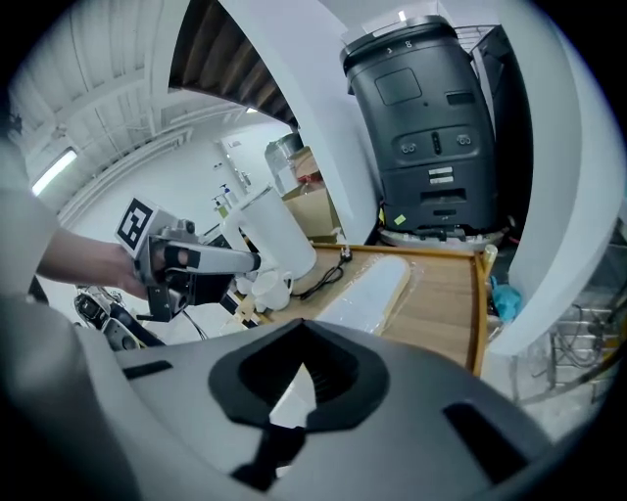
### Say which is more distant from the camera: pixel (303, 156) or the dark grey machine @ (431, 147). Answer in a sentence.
Pixel (303, 156) is farther.

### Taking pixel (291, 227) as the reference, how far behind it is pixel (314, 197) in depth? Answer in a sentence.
Pixel (314, 197) is farther by 40.5 centimeters.

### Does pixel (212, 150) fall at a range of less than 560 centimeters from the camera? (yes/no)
yes

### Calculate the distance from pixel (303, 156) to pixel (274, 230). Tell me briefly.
Somewhere around 112.3 centimeters.

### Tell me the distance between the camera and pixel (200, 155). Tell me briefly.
About 224.3 centimeters.

